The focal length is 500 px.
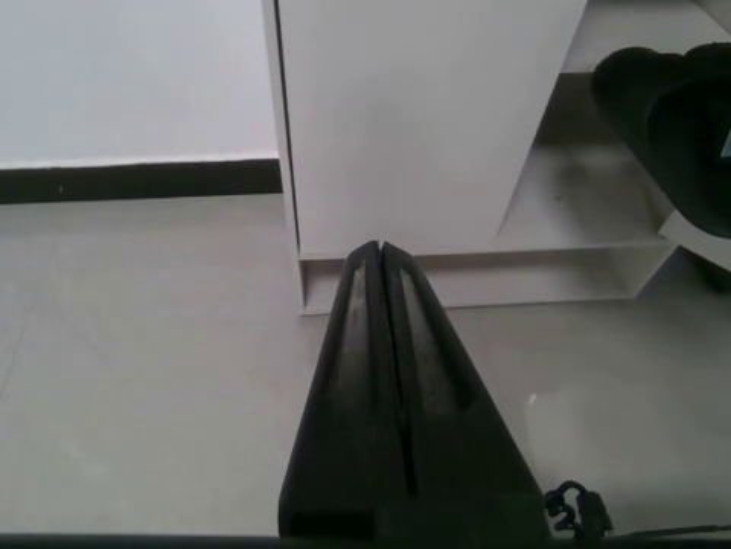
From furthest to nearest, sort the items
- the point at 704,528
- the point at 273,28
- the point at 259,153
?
1. the point at 259,153
2. the point at 704,528
3. the point at 273,28

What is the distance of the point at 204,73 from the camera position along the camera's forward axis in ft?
1.890

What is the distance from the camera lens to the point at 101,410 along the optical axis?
0.530 metres

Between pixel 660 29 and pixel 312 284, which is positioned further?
pixel 312 284

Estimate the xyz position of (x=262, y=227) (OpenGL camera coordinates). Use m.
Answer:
(-0.143, 0.064, -0.682)

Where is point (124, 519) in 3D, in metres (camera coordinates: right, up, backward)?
(-0.237, -0.240, -0.470)

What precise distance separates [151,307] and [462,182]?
0.402m

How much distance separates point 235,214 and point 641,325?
55.7 cm

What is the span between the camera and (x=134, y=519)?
1.543 feet

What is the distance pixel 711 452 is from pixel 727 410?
0.197 ft

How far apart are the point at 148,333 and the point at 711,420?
664mm

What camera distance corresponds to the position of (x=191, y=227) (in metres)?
0.674

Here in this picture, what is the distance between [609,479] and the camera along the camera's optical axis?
532 mm

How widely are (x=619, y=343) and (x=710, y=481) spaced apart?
0.169 metres

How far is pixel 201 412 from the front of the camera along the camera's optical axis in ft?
1.763

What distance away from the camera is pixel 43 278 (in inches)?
24.25

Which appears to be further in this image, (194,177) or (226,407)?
(194,177)

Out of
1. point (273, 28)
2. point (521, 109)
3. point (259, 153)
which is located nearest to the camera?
point (273, 28)

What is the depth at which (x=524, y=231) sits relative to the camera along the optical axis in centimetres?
55.7

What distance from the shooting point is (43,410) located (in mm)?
526

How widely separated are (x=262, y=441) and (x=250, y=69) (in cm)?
42.2

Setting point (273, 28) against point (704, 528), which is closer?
point (273, 28)

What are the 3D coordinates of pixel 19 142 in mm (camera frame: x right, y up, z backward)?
(-444, 169, -611)
